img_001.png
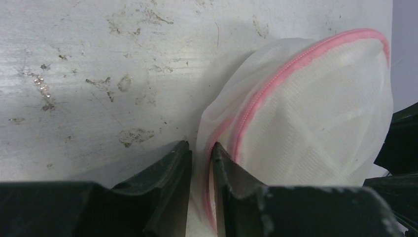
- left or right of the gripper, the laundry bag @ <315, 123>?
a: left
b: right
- b: right
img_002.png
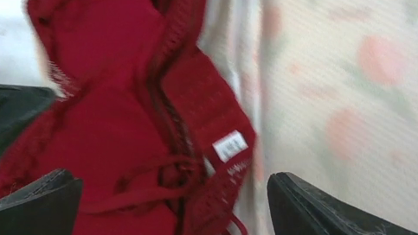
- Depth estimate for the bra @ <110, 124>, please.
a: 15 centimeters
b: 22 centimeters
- b: 22 centimeters
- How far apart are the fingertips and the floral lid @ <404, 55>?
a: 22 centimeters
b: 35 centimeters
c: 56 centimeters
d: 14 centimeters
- d: 14 centimeters
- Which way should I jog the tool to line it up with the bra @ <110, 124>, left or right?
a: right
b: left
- b: left
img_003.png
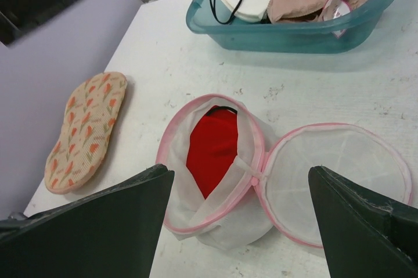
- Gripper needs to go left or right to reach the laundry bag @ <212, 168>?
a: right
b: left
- b: left
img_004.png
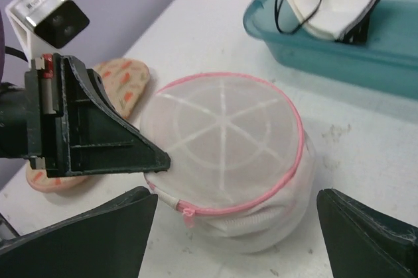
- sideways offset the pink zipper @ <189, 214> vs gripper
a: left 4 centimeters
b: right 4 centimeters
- a: left 4 centimeters
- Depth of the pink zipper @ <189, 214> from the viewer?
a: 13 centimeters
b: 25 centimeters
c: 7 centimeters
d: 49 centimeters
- b: 25 centimeters
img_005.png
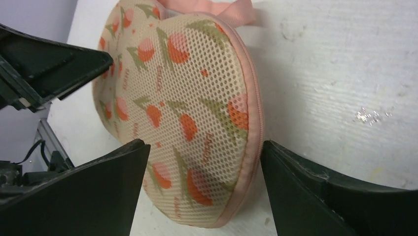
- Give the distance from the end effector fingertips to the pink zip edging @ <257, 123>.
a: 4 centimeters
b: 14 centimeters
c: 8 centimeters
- a: 4 centimeters
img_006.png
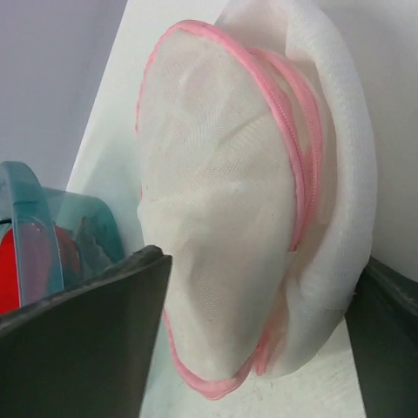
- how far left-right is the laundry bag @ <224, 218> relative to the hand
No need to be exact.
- left 1 centimeter
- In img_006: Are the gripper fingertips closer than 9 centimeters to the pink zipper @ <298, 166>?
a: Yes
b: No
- a: Yes
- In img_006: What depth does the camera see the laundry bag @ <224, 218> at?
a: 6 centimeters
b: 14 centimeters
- b: 14 centimeters
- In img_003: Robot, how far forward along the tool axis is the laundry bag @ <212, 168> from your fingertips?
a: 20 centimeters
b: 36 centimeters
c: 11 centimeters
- c: 11 centimeters
